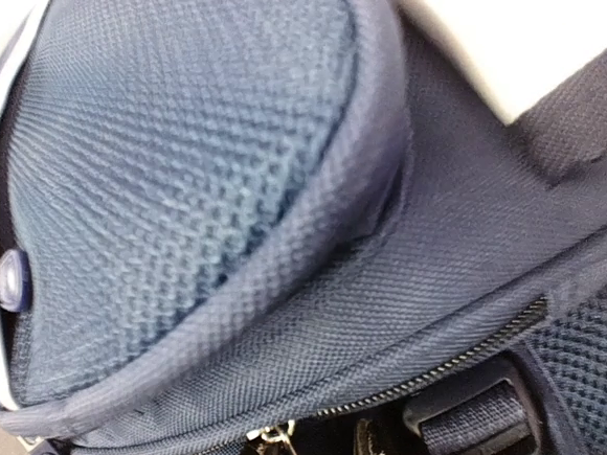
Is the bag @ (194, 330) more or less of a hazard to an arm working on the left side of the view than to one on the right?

More.

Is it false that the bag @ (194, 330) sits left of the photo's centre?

No.

